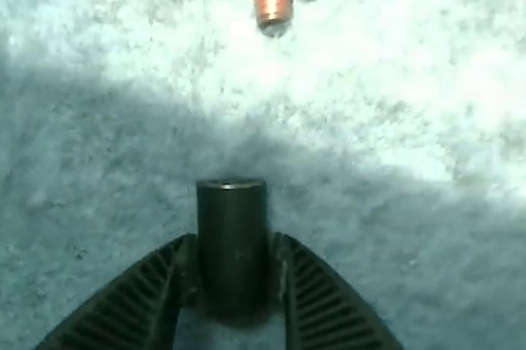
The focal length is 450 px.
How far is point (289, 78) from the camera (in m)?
0.118
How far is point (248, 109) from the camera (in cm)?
12.0
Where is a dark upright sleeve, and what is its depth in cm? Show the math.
Location: (231, 209)
Opposite edges: (231, 179), (235, 317)
Apparent size = √((235 − 231)² + (317 − 179)²) = 138 px
True size ≈ 3.5 cm
Distance = focal length × true size / apparent size = 450 × 3.5 / 138 = 11.4 cm
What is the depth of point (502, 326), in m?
0.120
